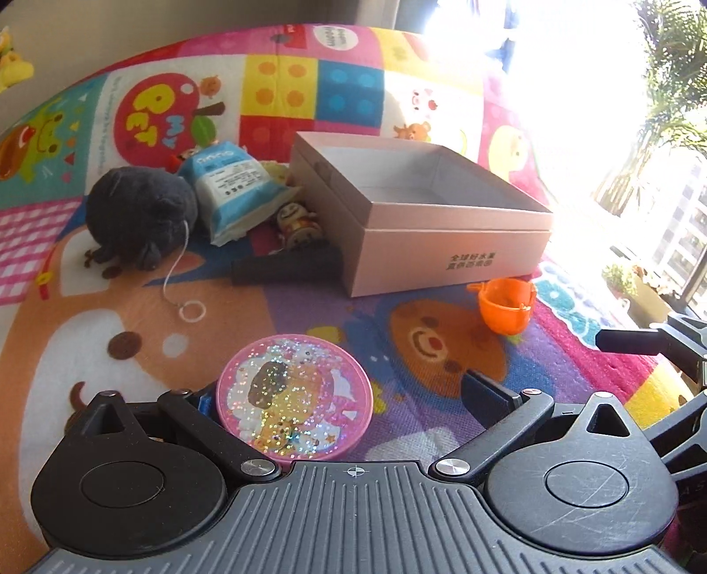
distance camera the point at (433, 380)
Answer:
7.1 in
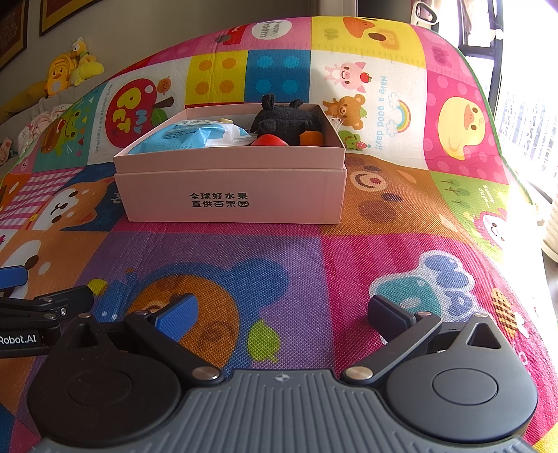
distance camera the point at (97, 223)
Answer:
8.9 in
